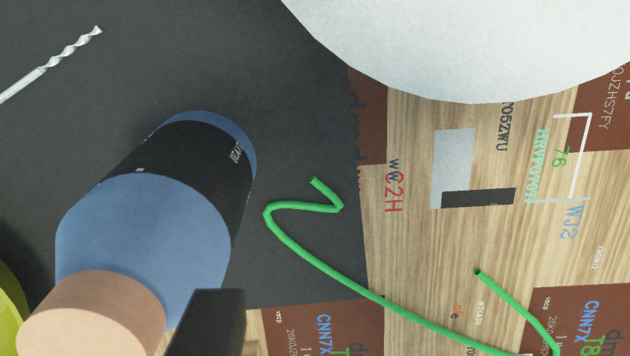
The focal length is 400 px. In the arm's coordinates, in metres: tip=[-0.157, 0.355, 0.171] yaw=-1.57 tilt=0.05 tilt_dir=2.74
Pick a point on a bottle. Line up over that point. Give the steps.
Bottle: at (145, 241)
Where the gripper would land: (395, 122)
Offset right in the image ≈ -0.083 m
Offset up in the image ≈ -0.004 m
Image right, in the arm's axes = (cos(yaw), sin(yaw)) = (cos(-1.57), sin(-1.57)) = (0.001, -1.000)
Image up, in the arm's axes = (-sin(yaw), cos(yaw)) = (1.000, 0.001)
Move = offset right · image right + offset up · image up = -0.083 · (0.001, -1.000) + (-0.004) · (1.000, 0.001) = (-0.004, 0.083) m
New position = tip + move = (-0.157, 0.355) + (-0.004, 0.083) = (-0.161, 0.438) m
Distance to move = √((-0.004)² + 0.083²) = 0.083 m
Lined up before the move (within 0.02 m)? 0.083 ≥ 0.02, so no
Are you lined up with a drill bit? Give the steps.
Drill bit: at (44, 67)
Where the gripper would land: (395, 122)
Offset right in the image ≈ -0.155 m
Offset up in the image ≈ 0.025 m
Image right, in the arm's axes = (cos(yaw), sin(yaw)) = (cos(-1.57), sin(-1.57)) = (0.001, -1.000)
Image up, in the arm's axes = (-sin(yaw), cos(yaw)) = (1.000, 0.001)
Move = offset right · image right + offset up · image up = -0.155 · (0.001, -1.000) + 0.025 · (1.000, 0.001) = (0.025, 0.155) m
New position = tip + move = (-0.157, 0.355) + (0.025, 0.155) = (-0.132, 0.510) m
Distance to move = √(0.025² + 0.155²) = 0.157 m
Lined up (within 0.02 m)? 0.157 ≥ 0.02, so no
